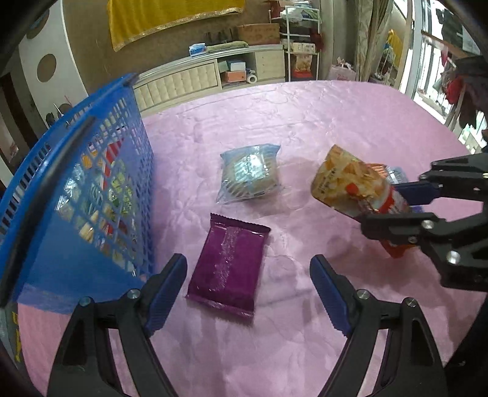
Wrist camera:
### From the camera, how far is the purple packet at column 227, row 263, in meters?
~0.142 meters

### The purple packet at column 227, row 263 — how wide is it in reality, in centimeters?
~5.1 centimeters

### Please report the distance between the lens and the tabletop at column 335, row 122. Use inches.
~10.4 inches

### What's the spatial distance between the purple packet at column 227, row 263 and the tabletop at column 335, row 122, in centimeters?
~27.3 centimeters

